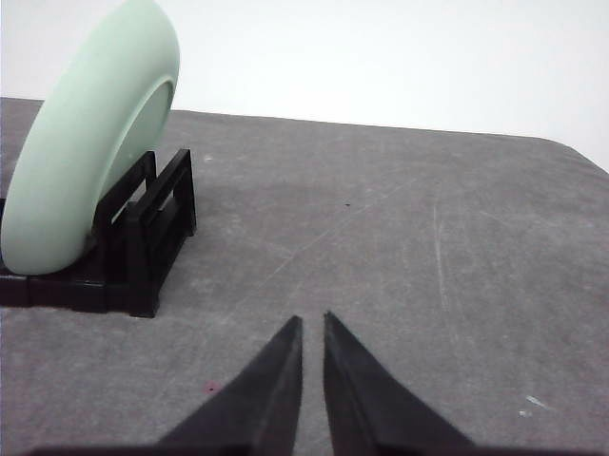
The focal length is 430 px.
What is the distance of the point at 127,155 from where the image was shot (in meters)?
0.28

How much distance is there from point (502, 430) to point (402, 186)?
316 millimetres

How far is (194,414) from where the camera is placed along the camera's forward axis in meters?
0.08

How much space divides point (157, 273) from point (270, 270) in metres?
0.09

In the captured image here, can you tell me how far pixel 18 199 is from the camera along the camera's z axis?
21.3 centimetres

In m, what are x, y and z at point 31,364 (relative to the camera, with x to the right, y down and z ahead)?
(-0.166, 0.081, 0.255)

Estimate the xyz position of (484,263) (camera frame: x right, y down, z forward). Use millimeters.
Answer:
(153, 33, 384)

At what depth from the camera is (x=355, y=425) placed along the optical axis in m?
0.08

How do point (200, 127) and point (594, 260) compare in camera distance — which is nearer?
point (594, 260)

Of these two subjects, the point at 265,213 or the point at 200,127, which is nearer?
the point at 265,213

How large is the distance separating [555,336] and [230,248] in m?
0.26

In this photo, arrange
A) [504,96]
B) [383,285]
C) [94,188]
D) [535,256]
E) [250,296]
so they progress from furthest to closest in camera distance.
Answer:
1. [504,96]
2. [535,256]
3. [383,285]
4. [250,296]
5. [94,188]

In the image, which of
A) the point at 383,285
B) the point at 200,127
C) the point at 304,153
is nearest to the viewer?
the point at 383,285

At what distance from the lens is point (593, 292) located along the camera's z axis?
0.36 m

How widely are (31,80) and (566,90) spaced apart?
83.9cm

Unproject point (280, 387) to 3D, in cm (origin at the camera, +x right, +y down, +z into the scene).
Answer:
(-0.6, 3.1, 8.4)

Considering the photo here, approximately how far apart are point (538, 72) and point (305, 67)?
0.36 meters

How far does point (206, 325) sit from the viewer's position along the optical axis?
293 mm

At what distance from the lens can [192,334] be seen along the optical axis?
0.28 meters

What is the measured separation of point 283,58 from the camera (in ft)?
2.16

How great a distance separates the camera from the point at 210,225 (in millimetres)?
404

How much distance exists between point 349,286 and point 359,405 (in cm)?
26.5

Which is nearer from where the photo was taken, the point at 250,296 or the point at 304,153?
the point at 250,296
